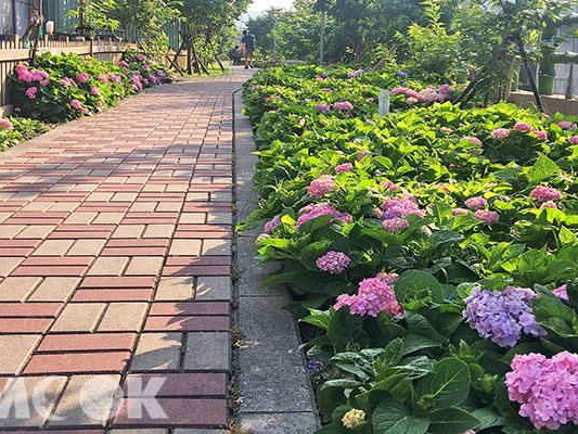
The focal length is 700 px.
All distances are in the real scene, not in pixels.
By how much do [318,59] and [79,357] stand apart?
59.0 ft

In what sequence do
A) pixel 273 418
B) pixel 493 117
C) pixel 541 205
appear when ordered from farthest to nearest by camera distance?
pixel 493 117, pixel 541 205, pixel 273 418

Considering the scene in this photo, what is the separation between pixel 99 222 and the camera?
4214 mm

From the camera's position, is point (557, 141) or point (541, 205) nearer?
point (541, 205)

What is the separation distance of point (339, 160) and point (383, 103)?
1.98m

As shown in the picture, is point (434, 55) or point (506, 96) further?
point (434, 55)

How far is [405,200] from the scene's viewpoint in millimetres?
3094

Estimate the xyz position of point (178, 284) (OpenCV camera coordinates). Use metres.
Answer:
(-0.51, 0.31, 3.19)

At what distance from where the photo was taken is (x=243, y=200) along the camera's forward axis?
4.83 m

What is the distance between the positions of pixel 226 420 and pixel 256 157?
457cm

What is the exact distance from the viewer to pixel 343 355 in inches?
74.8

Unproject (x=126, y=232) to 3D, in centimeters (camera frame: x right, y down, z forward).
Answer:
(-94, 9, 403)

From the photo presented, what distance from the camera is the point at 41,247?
3702mm

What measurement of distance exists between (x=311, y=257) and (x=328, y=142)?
2.48 metres

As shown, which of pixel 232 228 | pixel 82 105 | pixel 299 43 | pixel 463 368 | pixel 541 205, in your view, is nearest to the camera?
pixel 463 368

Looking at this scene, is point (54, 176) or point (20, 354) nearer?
point (20, 354)

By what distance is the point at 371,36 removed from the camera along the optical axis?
47.3ft

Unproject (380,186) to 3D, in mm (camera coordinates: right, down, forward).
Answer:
(448, -152, 3428)

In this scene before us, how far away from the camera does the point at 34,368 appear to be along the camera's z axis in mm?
2392

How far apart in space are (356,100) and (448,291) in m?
5.50

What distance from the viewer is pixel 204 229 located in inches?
162

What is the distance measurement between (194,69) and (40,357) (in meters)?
23.6

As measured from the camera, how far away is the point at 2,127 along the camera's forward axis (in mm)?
6650
